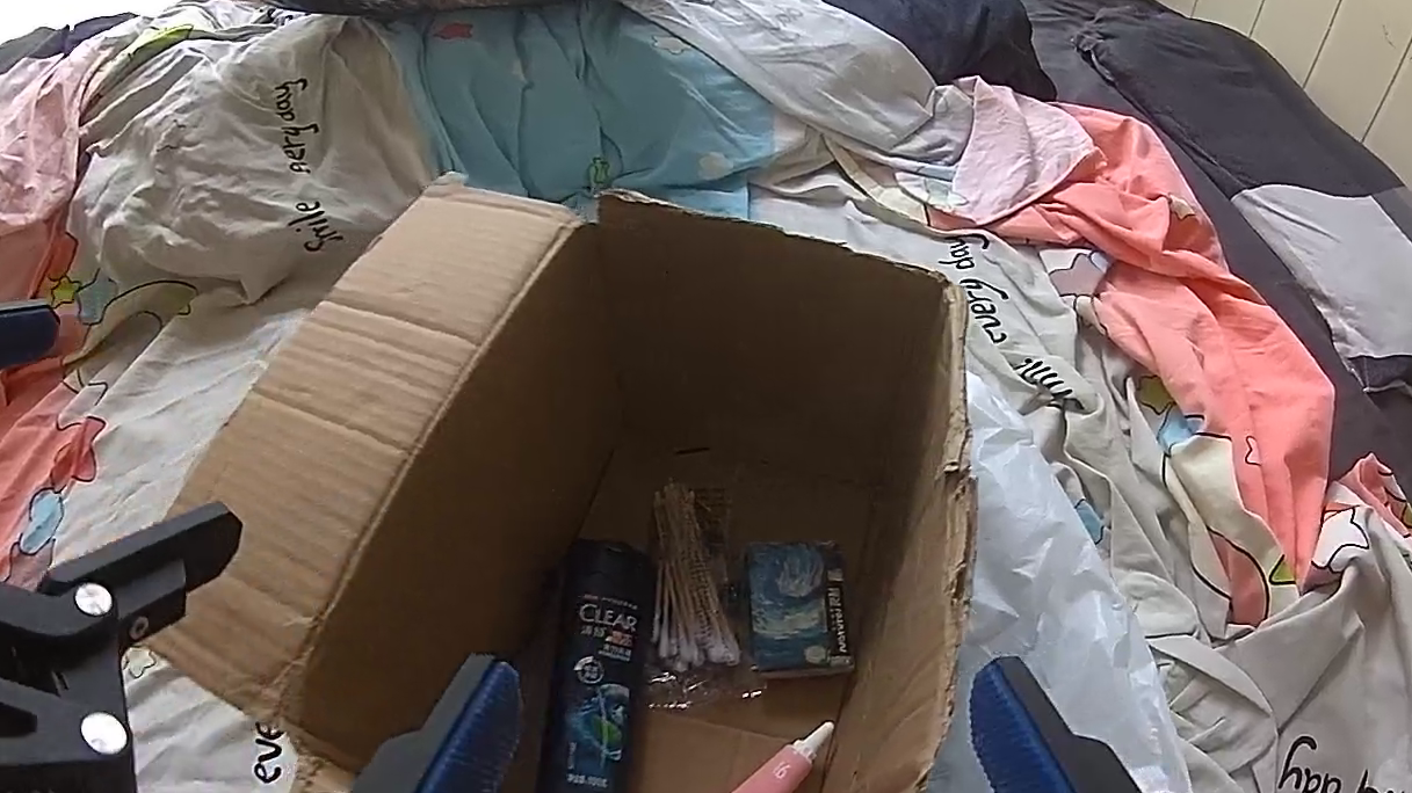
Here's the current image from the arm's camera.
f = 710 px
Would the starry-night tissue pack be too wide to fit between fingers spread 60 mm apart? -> no
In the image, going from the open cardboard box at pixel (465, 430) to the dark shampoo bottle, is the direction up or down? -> down
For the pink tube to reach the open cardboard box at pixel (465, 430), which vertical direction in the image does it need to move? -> up
